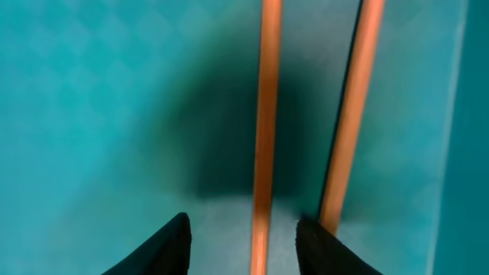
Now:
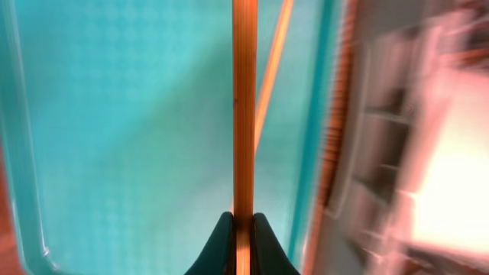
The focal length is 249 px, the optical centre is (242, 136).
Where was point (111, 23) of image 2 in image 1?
[22, 68]
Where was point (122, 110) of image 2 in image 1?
[62, 219]
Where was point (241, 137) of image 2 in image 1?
moved
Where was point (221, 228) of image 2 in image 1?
on the gripper
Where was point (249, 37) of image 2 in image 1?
moved
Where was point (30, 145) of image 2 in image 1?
out of view
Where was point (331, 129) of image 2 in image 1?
out of view
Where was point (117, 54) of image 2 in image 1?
[38, 123]
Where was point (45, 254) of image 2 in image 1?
out of view
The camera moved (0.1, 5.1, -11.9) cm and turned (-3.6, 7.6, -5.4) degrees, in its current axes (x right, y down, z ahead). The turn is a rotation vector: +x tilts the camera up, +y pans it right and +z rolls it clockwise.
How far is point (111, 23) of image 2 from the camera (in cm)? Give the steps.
Same point in image 1: (22, 68)
Lens distortion: small
With the camera's turn undone = (22, 68) rotated by (3.6, -7.6, 5.4) degrees = (-42, 14)
Parallax in x = -42 - 111 = -153 px
Pixels from centre = -42 - 242 = -284 px
Depth = (focal length * move right - pixels from centre * move ahead) / parallax = (249 * 0.1 - (-284) * (-11.9)) / (-153) = (24.9 - 3379.6) / (-153) = -3354.7 / (-153) = 21.9 cm
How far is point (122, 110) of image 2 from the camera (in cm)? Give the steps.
Same point in image 1: (62, 219)
Lens distortion: small
With the camera's turn undone = (62, 219) rotated by (3.6, -7.6, 5.4) degrees = (3, 190)
Parallax in x = 3 - 122 = -119 px
Pixels from centre = 3 - 242 = -239 px
Depth = (focal length * move right - pixels from centre * move ahead) / parallax = (249 * 0.1 - (-239) * (-11.9)) / (-119) = (24.9 - 2844.1) / (-119) = -2819.2 / (-119) = 23.7 cm
